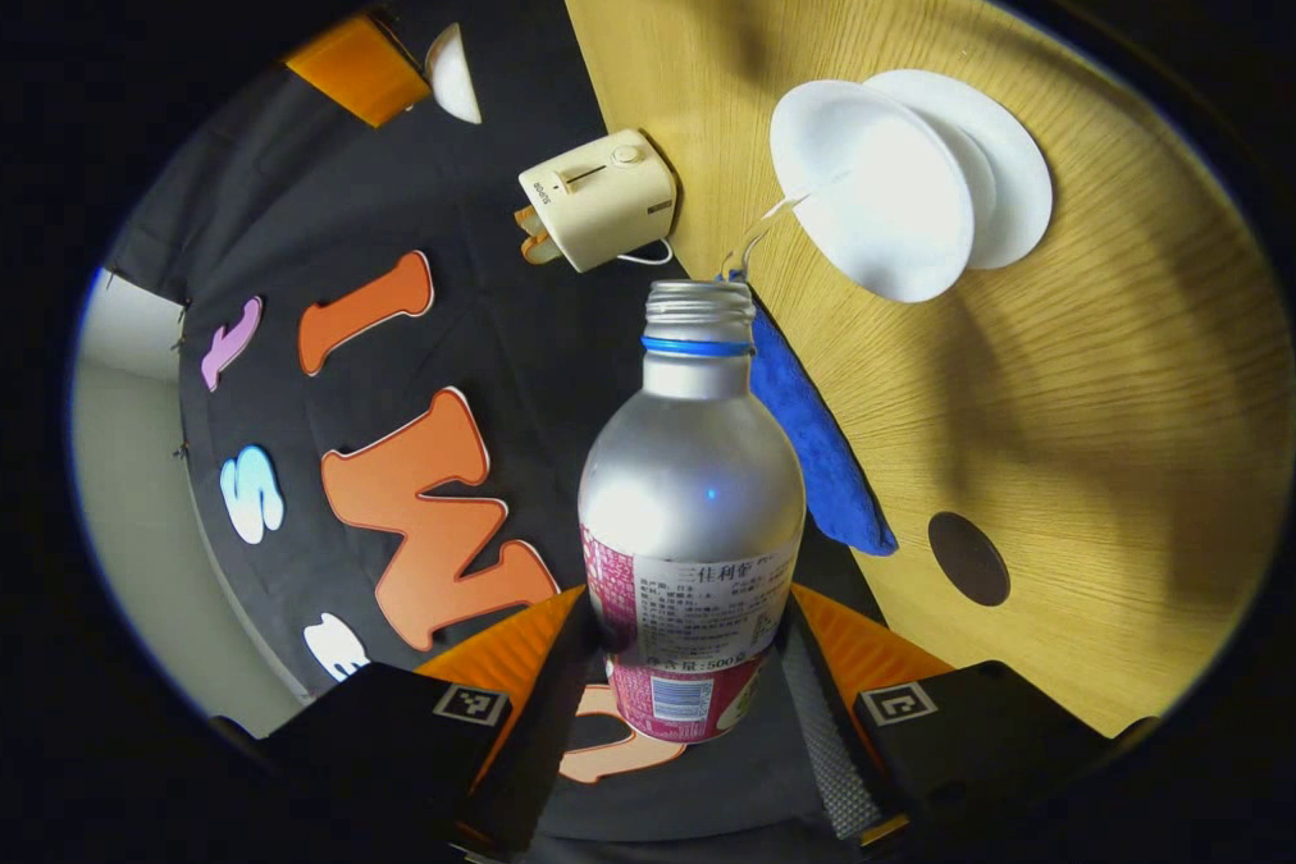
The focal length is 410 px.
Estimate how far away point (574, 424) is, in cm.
52.2
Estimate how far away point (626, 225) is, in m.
0.407
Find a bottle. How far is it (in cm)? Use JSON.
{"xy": [692, 496], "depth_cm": 8.6}
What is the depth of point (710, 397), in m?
0.094
